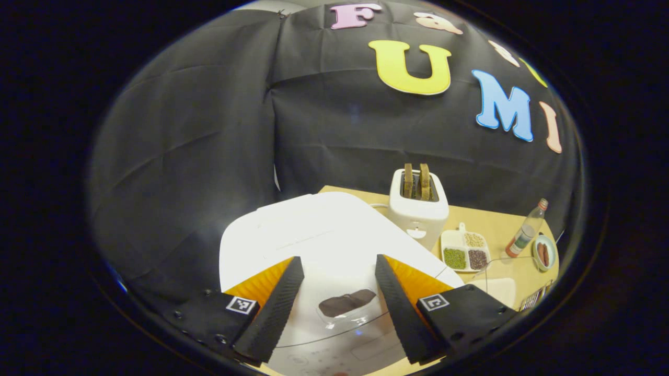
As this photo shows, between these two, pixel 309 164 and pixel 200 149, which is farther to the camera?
pixel 309 164

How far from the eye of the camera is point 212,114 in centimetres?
47.1

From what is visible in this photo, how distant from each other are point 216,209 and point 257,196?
230 mm

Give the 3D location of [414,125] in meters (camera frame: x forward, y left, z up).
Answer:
(0.556, -0.310, 0.288)

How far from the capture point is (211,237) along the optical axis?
578mm

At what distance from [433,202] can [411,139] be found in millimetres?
374

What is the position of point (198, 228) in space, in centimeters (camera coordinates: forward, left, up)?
(52.4, 59.1, -19.4)

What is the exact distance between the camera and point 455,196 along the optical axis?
0.622 meters

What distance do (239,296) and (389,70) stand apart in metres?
0.776

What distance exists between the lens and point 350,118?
633 millimetres

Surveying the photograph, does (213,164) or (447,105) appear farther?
(213,164)

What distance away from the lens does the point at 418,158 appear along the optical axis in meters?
0.617

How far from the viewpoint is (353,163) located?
0.735 metres

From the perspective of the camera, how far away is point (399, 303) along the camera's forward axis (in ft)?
0.240

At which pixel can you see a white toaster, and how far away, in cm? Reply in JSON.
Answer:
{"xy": [418, 209], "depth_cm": 33.0}

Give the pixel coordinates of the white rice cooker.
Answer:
[324, 235]

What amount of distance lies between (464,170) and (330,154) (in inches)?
24.18

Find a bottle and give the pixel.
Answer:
(525, 238)

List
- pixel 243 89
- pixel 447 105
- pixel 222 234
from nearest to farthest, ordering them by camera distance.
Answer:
pixel 447 105 → pixel 243 89 → pixel 222 234

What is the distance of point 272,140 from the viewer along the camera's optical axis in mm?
755
